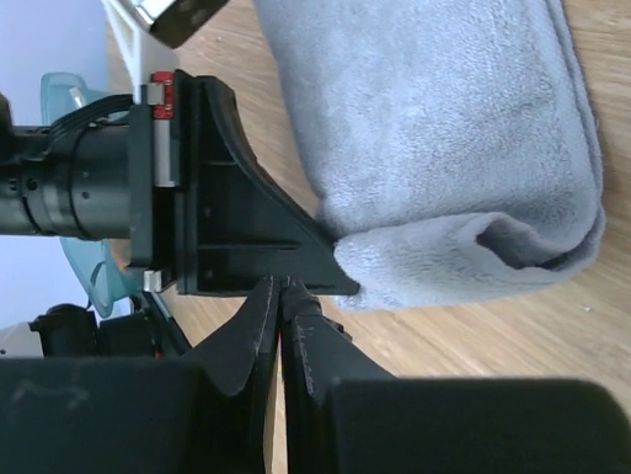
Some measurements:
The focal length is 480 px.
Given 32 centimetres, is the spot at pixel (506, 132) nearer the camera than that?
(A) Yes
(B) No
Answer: A
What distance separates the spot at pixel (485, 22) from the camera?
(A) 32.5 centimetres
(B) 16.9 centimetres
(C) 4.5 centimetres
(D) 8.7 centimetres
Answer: B
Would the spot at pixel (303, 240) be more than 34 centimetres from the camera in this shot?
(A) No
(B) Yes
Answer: A
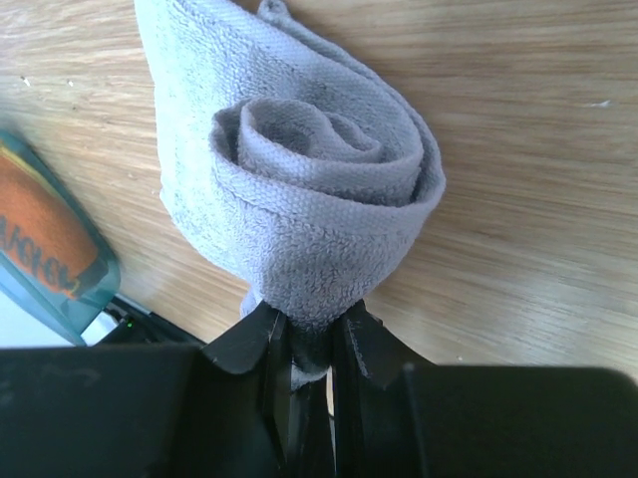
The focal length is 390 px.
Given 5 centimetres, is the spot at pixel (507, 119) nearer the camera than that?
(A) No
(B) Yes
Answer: A
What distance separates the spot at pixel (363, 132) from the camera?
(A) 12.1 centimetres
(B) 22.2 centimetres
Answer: A
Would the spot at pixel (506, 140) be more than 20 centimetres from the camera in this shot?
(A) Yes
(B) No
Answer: B
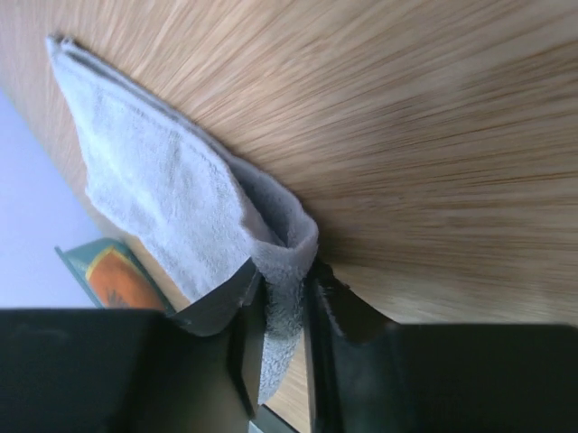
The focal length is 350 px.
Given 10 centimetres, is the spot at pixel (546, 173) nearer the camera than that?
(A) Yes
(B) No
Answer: A
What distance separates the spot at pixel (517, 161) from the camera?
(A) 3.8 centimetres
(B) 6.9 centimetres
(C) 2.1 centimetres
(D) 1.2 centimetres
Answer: B
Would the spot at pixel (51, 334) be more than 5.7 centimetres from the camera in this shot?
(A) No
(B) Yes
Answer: A
